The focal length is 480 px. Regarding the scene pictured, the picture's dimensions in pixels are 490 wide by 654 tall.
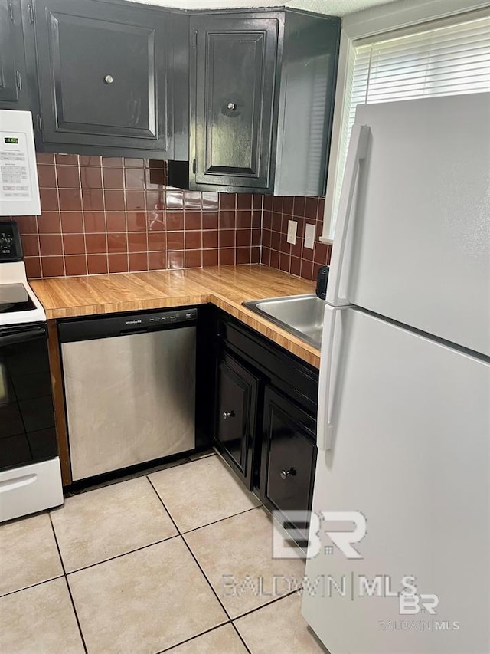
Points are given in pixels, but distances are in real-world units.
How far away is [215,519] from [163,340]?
86 centimetres

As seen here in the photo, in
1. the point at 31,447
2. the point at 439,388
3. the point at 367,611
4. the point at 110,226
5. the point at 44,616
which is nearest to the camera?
the point at 439,388

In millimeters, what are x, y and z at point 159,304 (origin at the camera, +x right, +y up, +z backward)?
(-391, 102, -2191)

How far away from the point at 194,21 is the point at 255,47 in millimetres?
287

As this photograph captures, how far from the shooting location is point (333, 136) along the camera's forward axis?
2.34 meters

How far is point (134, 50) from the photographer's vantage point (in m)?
2.07

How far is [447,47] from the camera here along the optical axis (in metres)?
1.80

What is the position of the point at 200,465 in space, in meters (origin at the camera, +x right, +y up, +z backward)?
(-0.24, -0.74, -2.56)

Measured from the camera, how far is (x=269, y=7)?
2082 millimetres

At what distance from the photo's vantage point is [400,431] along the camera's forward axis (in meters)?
1.15

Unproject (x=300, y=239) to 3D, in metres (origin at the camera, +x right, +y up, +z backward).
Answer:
(0.31, 0.49, -2.66)

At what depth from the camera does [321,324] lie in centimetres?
236

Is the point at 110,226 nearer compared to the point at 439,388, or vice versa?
the point at 439,388

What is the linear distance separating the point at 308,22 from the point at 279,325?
139 centimetres

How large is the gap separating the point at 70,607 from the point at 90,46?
219 centimetres

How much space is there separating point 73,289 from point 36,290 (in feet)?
0.55

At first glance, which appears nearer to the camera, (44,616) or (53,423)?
(44,616)

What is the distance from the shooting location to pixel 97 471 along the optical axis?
2309 mm

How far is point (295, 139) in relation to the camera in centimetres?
230

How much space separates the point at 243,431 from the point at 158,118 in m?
1.50

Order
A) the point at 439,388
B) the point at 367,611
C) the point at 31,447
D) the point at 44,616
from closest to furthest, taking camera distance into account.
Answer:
1. the point at 439,388
2. the point at 367,611
3. the point at 44,616
4. the point at 31,447

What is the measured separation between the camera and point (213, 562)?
6.38 feet

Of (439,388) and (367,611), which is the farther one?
(367,611)
